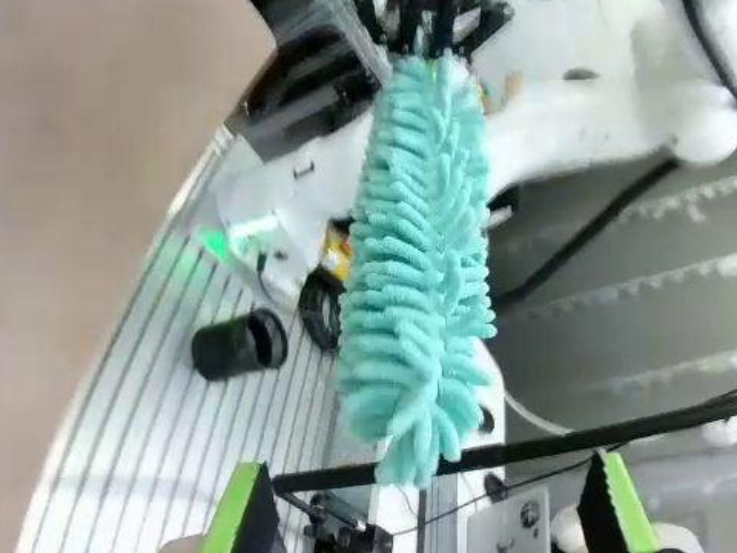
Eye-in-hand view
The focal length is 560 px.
From this vantage point, how far off is the surface at (719, 472)?
1. 2018 millimeters
2. 16134 millimeters
3. 4035 millimeters
4. 8069 millimeters
-> 1
How far away does the surface at (393, 381) sit from the point where this was shot?
1. 234 millimeters
2. 451 millimeters
-> 1
What's the distance to the surface at (631, 403) from the camera position?
1. 2303 millimeters
2. 1379 millimeters
3. 6426 millimeters
4. 3847 millimeters
-> 1
Identify the one closer to the camera: the surface at (703, 387) or the surface at (74, 174).
1. the surface at (74, 174)
2. the surface at (703, 387)
-> 1
Depth estimate for the surface at (161, 473), please.
1. 1027 millimeters
2. 589 millimeters
-> 2
is the surface at (122, 509) further away than 830 millimeters from cam
1. No
2. Yes
-> 1
distance from the surface at (631, 403) to the surface at (122, 509)?
1. 4769 millimeters
2. 3334 millimeters
3. 2330 millimeters
4. 6822 millimeters
-> 3
